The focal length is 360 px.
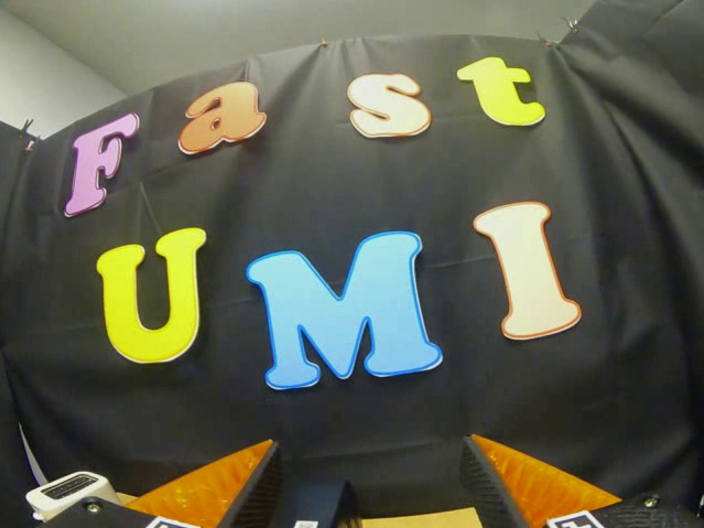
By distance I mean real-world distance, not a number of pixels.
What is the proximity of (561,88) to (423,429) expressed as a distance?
3.195 ft

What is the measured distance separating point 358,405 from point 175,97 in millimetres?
978

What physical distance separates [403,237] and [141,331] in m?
0.598

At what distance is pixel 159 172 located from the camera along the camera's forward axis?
0.738 meters

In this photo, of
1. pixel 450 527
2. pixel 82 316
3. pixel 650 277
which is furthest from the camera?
pixel 82 316

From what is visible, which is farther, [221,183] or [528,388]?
[221,183]

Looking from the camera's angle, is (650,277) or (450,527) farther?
(650,277)

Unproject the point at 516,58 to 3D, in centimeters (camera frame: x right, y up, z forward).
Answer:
(43.4, 65.6, 73.6)

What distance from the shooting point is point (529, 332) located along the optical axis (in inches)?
22.90

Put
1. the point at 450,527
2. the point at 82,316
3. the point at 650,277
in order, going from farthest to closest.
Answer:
the point at 82,316 → the point at 650,277 → the point at 450,527

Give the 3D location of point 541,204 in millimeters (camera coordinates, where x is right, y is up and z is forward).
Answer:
(381, 146, 636)

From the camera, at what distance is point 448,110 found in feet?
2.337

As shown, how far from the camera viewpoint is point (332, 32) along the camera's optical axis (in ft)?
5.013

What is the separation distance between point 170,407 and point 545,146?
104.7 cm

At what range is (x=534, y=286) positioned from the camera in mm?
600

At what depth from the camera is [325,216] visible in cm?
67.7

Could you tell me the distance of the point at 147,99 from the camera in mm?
788

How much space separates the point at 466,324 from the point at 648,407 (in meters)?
0.485

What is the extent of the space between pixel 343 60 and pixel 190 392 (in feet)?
3.145

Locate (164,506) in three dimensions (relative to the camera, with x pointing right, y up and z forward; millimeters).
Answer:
(-60, -83, 72)

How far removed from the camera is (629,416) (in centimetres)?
49.6

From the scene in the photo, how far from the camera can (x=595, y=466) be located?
0.480m
